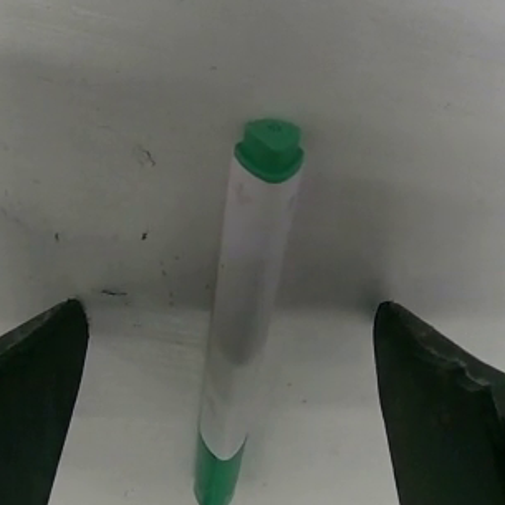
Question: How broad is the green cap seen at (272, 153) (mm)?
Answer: 12

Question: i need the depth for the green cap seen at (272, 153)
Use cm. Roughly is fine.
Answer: 11

